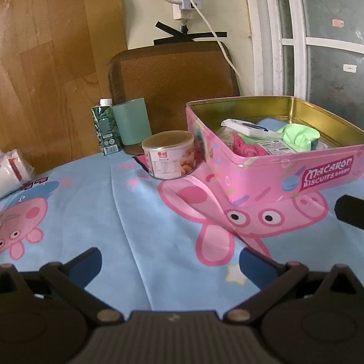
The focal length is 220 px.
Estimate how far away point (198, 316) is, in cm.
5.8
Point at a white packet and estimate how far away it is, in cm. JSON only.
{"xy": [245, 126], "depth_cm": 35.4}
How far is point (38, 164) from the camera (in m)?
0.49
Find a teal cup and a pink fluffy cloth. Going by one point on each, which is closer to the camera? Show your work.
Teal cup: at (132, 122), depth ≈ 47.3 cm
Pink fluffy cloth: at (246, 147), depth ≈ 28.5 cm
Depths: 28.5 < 47.3
Answer: pink fluffy cloth
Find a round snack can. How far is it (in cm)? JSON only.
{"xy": [169, 154], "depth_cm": 31.7}
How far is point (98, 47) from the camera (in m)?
0.41
